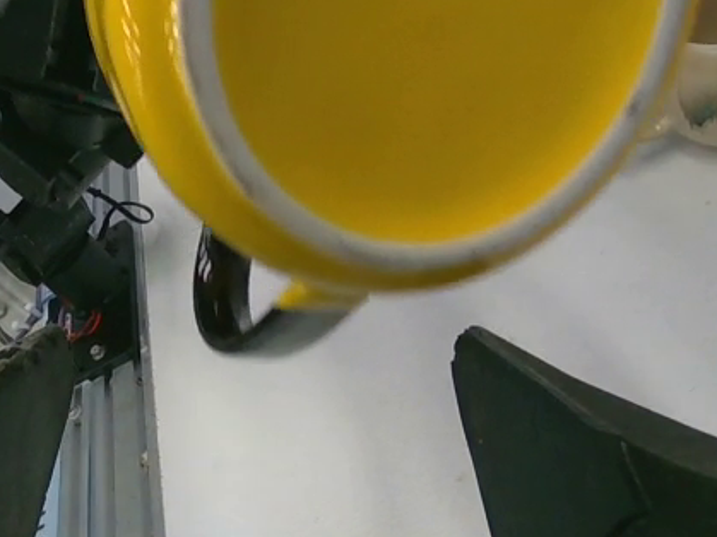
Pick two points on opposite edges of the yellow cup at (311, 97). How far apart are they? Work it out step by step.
Real size ≈ 7.3 cm
Edges: (118, 97), (661, 97)
Size in pixels = 661 - 118 = 543 px
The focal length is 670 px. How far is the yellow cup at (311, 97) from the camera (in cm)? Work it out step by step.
Depth = focal length × real size / size in pixels = 670 × 7.3 / 543 = 9.0 cm
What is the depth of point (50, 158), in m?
0.32
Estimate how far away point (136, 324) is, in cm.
58.8
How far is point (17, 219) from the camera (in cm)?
53.3
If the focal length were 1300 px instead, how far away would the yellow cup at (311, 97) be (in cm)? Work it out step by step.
Depth = focal length × real size / size in pixels = 1300 × 7.3 / 543 = 17.5 cm
